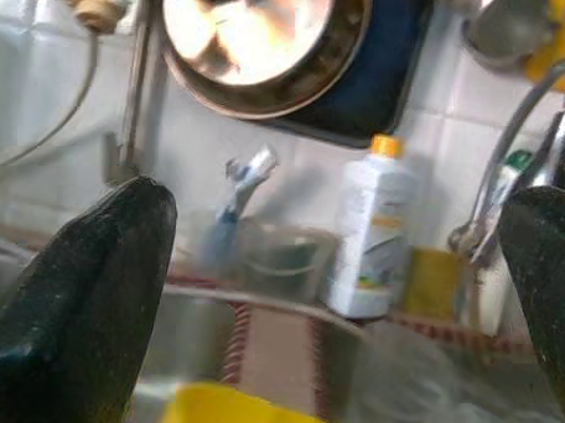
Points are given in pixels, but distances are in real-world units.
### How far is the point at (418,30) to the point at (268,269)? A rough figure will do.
around 0.34m

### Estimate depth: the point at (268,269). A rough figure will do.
around 0.57m

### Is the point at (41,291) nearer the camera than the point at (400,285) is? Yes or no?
yes

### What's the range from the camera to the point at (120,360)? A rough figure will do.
around 0.08m

